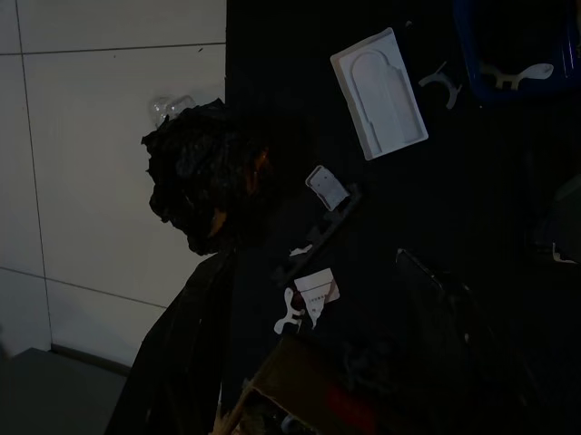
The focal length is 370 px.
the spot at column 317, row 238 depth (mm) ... 624
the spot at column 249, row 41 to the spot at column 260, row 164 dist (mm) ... 204
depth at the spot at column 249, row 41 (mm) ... 595
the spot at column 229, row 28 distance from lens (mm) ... 603
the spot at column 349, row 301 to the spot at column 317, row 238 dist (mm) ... 124
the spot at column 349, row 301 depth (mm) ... 638
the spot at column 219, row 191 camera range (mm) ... 615
